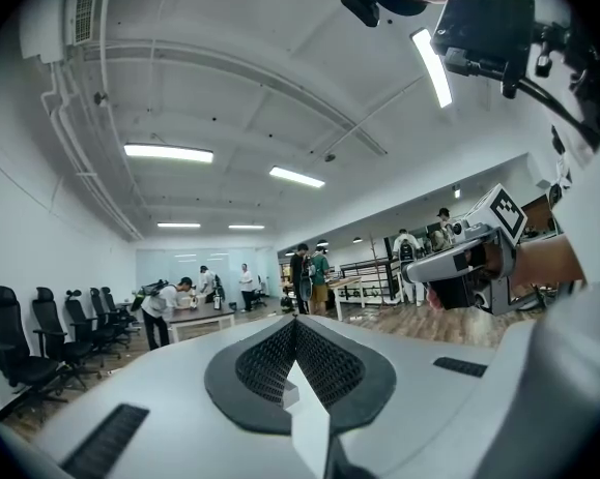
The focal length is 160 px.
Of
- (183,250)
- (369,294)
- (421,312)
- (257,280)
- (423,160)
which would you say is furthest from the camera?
(257,280)

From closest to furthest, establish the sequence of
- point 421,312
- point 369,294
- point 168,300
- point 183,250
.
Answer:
point 168,300
point 421,312
point 369,294
point 183,250

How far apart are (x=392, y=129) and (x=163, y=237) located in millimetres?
7508

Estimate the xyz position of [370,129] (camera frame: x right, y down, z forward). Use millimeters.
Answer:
(1441, -2231, 2659)

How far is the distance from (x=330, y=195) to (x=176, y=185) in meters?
4.486

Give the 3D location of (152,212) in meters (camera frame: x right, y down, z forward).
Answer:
(-5.018, -0.919, 4.125)

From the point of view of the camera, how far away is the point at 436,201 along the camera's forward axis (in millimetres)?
5575

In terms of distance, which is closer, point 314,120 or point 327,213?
point 314,120

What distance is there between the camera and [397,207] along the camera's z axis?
3366 mm

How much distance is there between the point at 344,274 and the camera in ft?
14.508

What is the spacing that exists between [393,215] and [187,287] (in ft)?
27.514

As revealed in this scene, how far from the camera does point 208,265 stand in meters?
5.357

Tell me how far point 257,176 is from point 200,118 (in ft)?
7.097

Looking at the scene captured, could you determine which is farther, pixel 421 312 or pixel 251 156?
pixel 251 156

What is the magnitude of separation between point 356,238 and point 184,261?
787.2cm

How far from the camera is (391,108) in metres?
2.142

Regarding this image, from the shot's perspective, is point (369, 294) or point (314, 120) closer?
point (314, 120)

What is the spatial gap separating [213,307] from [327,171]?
413.7 cm

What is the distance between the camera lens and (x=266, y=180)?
434.1cm

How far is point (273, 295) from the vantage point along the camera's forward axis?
649.6 centimetres

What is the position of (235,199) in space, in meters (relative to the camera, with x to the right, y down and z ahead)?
(-2.200, -1.390, 5.053)

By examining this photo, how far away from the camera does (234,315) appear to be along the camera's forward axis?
15.236 feet

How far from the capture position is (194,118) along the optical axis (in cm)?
192.8
